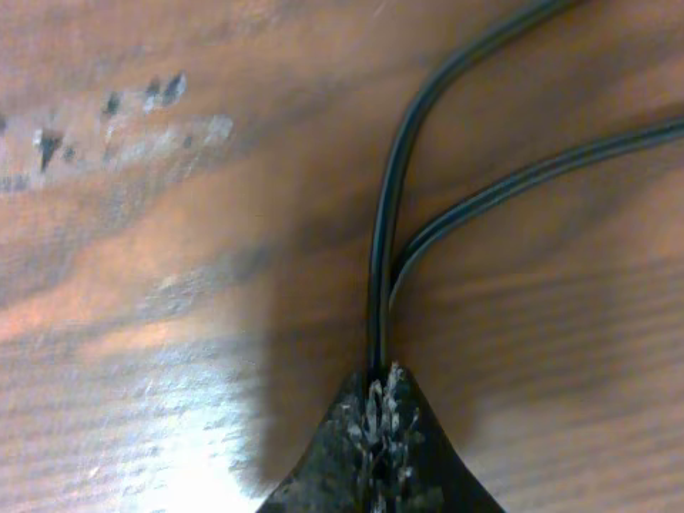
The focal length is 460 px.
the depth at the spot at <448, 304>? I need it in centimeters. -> 9.7 cm
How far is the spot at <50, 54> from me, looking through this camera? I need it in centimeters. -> 10.1 cm
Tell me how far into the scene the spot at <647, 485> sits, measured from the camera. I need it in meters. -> 0.096 m
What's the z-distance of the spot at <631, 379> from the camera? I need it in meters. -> 0.095 m
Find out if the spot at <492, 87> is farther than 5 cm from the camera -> Yes
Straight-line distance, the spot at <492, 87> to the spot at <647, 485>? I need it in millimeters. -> 92 mm
